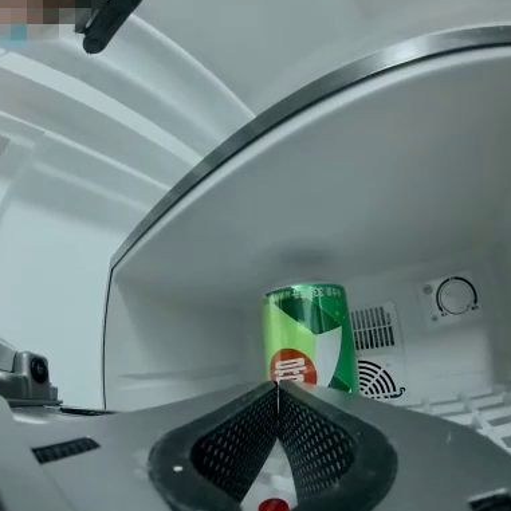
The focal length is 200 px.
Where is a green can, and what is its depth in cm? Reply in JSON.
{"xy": [307, 321], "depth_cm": 12.3}
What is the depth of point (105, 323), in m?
0.169
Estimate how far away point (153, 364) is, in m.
0.194
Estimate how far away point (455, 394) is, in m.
0.157
